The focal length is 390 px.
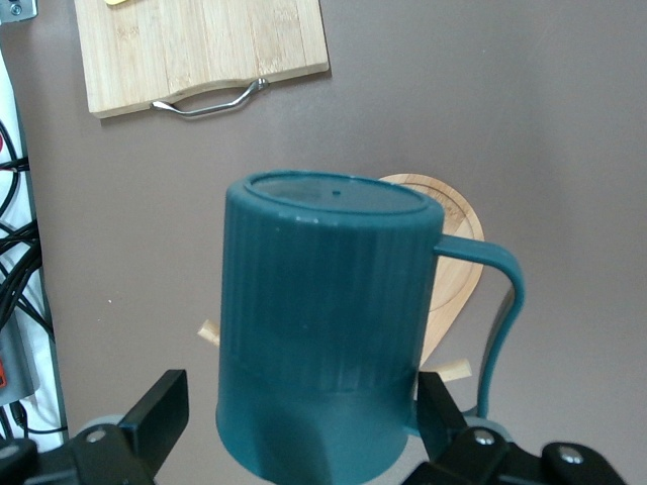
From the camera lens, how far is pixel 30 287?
0.41 m

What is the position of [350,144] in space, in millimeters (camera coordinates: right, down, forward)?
(22, -97, 374)

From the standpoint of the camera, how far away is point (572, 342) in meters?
0.35

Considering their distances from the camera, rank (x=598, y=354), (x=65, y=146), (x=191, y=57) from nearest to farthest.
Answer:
(x=598, y=354)
(x=191, y=57)
(x=65, y=146)

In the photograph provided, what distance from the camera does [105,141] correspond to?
398mm

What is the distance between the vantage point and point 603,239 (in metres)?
0.35

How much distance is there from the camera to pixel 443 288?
0.35 m

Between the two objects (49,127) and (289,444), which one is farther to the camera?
(49,127)

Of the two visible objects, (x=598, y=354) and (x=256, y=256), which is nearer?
(x=256, y=256)

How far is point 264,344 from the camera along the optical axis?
0.12m

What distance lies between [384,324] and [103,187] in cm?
38.0

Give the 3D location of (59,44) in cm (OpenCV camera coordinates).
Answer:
(-27.8, -21.0, 40.3)

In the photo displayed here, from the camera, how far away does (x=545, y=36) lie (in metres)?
0.36

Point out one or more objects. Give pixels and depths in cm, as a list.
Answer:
- cup (325, 313): 11.4 cm

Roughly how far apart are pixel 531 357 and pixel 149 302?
0.37m

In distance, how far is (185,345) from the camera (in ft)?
1.26

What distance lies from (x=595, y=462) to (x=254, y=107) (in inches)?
14.64

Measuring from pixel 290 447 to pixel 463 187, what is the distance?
0.30 meters
